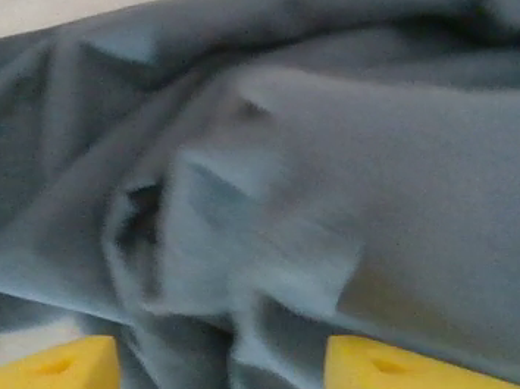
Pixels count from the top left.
Looking at this frame, should the TCP go left to align with the t-shirt at (373,176)? (Y/N)

N

in my own camera frame should I move up or down so I'm pointing straight at the t-shirt at (373,176)

up

Let me know the depth of the t-shirt at (373,176).

0.107 m

